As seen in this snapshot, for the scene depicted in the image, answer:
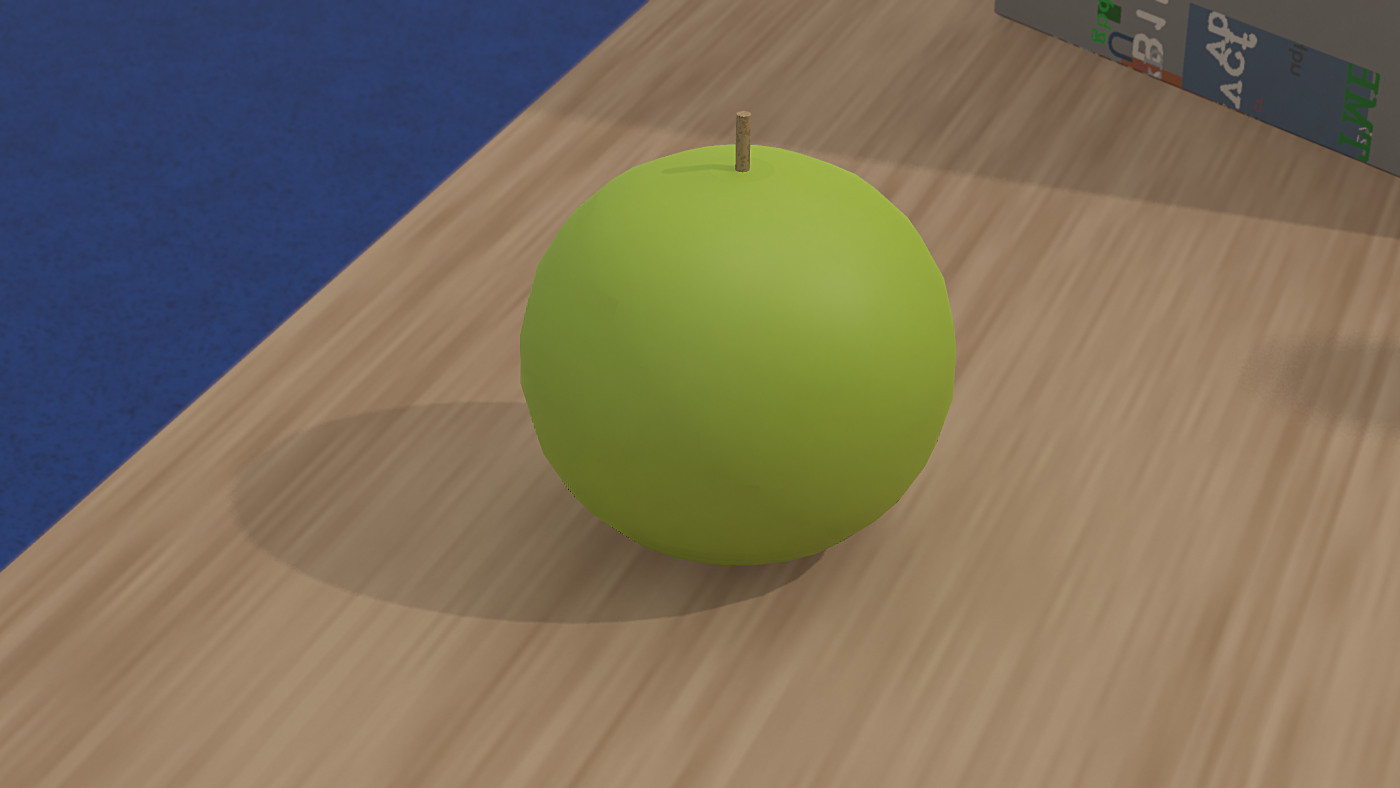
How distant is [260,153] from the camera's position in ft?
9.92

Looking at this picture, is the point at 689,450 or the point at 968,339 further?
the point at 968,339

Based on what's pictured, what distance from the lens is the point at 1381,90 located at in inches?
25.99

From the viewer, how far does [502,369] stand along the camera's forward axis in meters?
0.57

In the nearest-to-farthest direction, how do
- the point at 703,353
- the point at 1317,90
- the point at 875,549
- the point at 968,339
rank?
the point at 703,353 < the point at 875,549 < the point at 968,339 < the point at 1317,90

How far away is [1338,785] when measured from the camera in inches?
17.65

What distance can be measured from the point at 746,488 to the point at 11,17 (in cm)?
305.7

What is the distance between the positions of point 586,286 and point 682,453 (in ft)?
0.11

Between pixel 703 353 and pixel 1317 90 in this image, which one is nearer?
pixel 703 353

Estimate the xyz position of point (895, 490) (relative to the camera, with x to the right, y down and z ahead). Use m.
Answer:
(0.034, 0.017, 0.486)

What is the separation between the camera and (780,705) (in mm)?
466

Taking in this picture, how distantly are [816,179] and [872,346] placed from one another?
0.111 feet

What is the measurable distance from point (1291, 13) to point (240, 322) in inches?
81.51

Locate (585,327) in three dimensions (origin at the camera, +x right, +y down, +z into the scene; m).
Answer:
(-0.019, -0.011, 0.472)

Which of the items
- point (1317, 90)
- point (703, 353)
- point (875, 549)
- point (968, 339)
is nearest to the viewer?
point (703, 353)

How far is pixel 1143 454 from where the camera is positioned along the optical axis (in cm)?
54.3

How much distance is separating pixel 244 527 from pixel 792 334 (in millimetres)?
115

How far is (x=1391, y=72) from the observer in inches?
25.84

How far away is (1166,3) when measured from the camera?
0.71m

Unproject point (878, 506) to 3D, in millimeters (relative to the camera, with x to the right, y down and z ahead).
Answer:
(31, 19, 487)

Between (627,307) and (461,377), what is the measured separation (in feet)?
0.35

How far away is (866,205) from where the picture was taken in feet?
1.59
